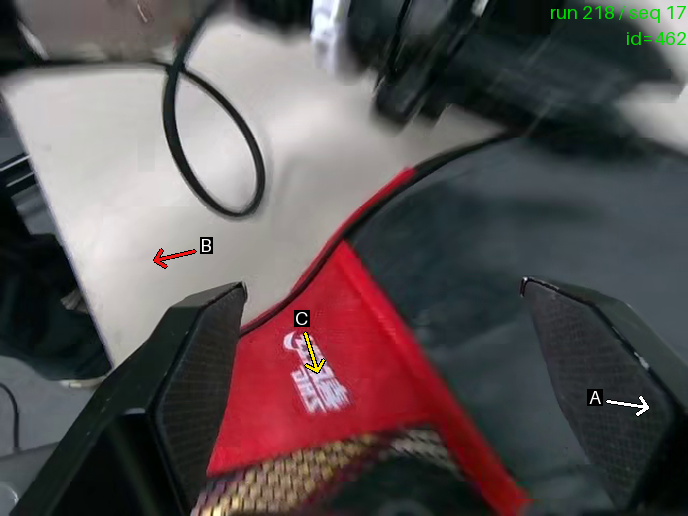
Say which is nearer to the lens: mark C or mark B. Mark C
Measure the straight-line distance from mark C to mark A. 13.1cm
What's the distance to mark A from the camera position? 6.3cm
